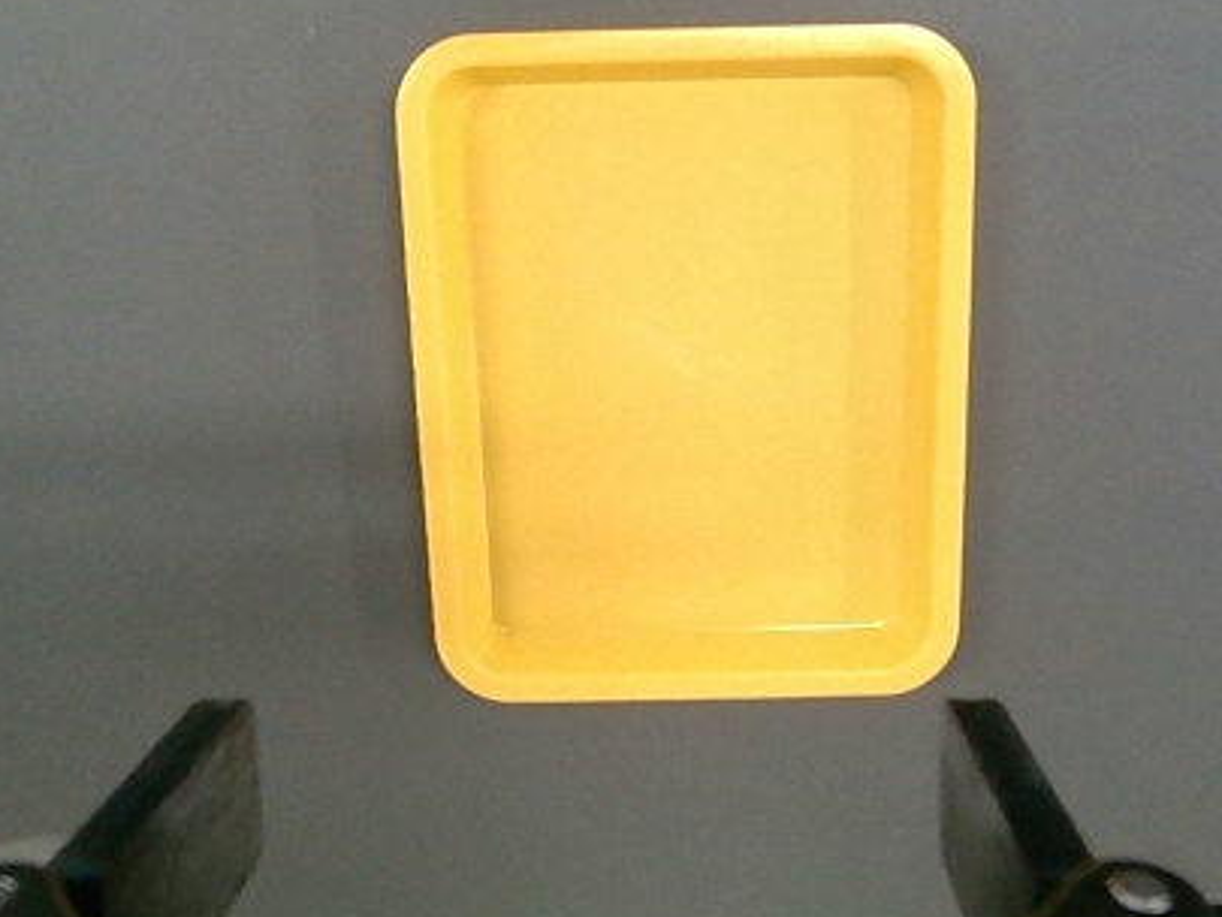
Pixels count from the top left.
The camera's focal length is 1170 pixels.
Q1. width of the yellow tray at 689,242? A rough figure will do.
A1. Roughly 26 cm

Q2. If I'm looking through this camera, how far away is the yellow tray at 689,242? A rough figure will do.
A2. Roughly 57 cm

